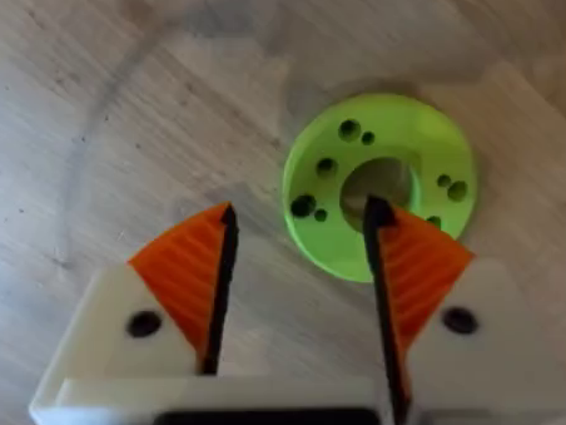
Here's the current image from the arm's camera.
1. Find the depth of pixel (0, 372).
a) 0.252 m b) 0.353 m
a
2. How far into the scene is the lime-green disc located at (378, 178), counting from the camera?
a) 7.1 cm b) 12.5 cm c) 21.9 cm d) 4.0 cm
c
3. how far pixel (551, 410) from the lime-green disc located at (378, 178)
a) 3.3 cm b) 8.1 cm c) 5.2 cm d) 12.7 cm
d
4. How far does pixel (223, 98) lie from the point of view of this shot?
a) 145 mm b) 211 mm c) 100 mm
b
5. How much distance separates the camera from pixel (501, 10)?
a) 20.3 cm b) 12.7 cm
a
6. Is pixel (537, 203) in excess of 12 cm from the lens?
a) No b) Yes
b
